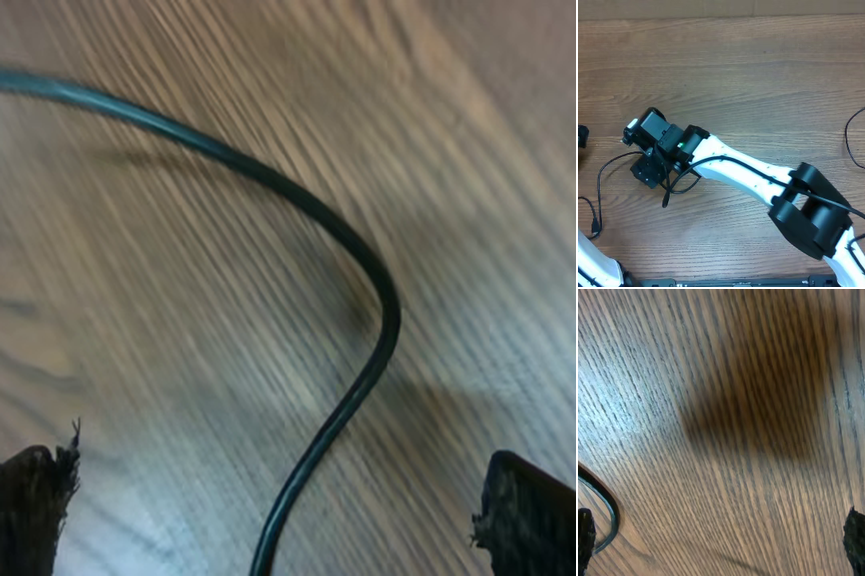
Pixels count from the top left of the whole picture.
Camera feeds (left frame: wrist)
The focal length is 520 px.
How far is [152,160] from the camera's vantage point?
177 millimetres

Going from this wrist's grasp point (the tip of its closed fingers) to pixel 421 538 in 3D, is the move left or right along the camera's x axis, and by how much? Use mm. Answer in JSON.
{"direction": "right", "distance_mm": 40}

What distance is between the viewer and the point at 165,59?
7.09 inches

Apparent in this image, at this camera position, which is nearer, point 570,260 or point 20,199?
point 570,260

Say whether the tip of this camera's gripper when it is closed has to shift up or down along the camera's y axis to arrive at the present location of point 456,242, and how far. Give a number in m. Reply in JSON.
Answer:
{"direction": "up", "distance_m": 0.048}

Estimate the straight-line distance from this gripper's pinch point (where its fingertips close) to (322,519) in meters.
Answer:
0.07

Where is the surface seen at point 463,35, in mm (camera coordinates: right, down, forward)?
(54, -78, 161)

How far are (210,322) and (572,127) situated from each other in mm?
124

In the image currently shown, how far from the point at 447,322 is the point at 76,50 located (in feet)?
0.53

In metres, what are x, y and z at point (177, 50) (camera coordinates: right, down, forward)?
(-0.039, -0.083, 0.180)

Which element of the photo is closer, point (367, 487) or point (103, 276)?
point (367, 487)

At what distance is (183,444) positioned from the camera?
166 mm

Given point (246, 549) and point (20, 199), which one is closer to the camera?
point (246, 549)

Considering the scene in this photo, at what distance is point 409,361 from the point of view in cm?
15.5

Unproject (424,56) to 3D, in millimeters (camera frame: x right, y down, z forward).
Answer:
(43, -73, 163)

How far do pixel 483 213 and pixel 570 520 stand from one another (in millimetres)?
103

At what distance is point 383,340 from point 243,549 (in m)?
0.08

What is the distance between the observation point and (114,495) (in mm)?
169

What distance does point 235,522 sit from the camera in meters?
0.16

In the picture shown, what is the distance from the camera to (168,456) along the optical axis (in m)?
0.17

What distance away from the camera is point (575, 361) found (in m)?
0.15

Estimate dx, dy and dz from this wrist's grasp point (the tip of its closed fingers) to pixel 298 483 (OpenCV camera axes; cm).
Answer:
(0.5, 2.5, 6.2)

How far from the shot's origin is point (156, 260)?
17.4cm

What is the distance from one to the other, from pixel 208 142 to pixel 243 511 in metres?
0.12

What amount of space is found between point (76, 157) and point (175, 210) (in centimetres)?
4.4
